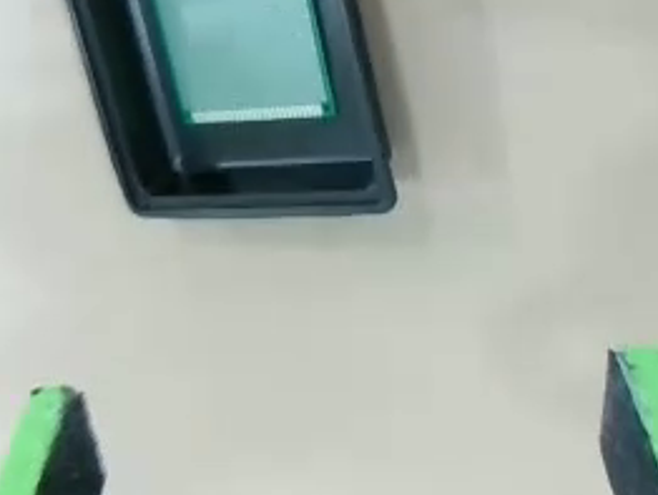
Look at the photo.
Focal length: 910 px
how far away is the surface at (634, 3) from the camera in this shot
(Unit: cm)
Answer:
30cm
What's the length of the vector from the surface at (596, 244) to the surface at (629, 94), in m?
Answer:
0.06m
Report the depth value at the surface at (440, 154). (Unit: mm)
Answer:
364mm
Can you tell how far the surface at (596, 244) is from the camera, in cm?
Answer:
35cm
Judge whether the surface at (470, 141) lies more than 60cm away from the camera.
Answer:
no
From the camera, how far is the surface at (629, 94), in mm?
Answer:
317mm
